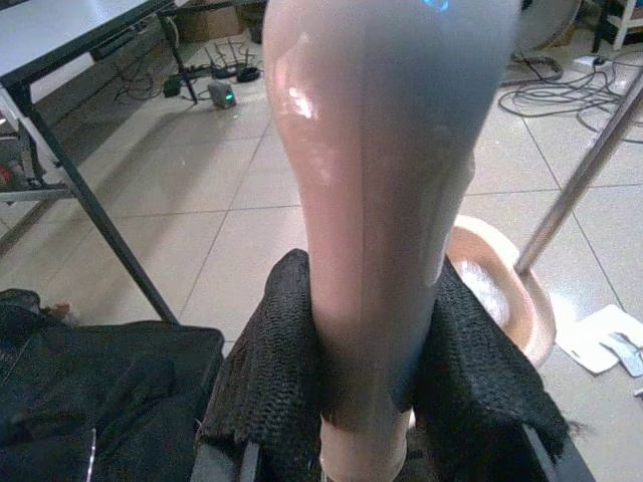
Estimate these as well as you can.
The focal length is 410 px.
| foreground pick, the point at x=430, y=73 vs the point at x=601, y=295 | The point at x=430, y=73 |
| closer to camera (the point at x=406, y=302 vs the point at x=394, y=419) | The point at x=406, y=302 |
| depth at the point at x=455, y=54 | 6.1 cm |
